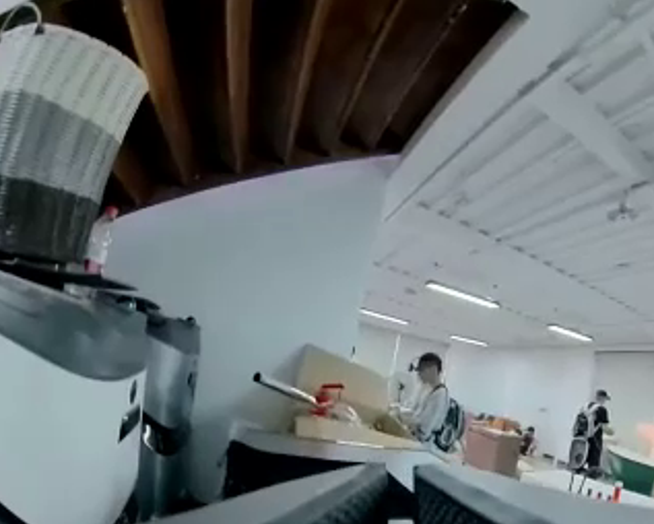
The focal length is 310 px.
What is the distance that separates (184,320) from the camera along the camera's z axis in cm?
129.1

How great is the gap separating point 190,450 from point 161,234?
1.19 meters

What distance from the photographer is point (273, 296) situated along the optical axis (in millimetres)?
1818

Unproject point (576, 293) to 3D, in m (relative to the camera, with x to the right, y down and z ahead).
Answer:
(3.353, 0.331, 3.355)

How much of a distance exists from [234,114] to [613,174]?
91.92 inches

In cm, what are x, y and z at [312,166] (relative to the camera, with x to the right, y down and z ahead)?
(-9.9, -60.2, 197.6)

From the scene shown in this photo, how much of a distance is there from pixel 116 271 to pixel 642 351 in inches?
295.64

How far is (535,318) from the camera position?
15.467 feet

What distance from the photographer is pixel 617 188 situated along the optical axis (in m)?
1.67

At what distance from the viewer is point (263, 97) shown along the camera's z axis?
55.23 inches

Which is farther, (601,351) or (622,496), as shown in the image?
(601,351)

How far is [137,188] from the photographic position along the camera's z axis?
1.56m

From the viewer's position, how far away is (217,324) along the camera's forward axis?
67.24 inches

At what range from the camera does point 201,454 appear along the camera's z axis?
1.51 metres

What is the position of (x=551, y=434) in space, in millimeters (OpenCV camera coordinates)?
(4313, 3311, 4426)

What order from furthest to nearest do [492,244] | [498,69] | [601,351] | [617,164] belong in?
1. [601,351]
2. [492,244]
3. [617,164]
4. [498,69]

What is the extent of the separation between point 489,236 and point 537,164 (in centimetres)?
122.2

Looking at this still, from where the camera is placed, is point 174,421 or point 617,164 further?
point 617,164

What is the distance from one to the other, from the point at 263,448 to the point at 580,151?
7.625ft

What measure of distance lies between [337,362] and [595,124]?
1.99 meters

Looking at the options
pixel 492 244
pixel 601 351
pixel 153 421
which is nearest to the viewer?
pixel 153 421

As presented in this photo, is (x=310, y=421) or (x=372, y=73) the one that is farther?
(x=372, y=73)

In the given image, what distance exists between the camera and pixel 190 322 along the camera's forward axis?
1322 mm
